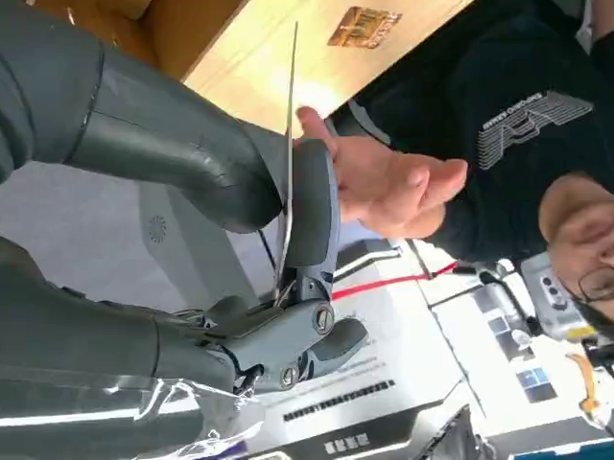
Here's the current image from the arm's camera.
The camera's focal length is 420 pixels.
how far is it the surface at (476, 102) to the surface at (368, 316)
Approx. 4.015 meters
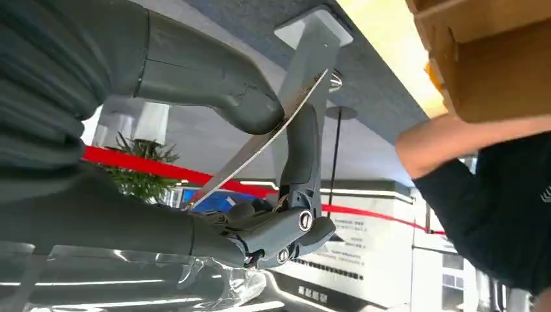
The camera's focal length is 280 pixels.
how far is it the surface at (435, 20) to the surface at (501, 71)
Approx. 0.056 meters
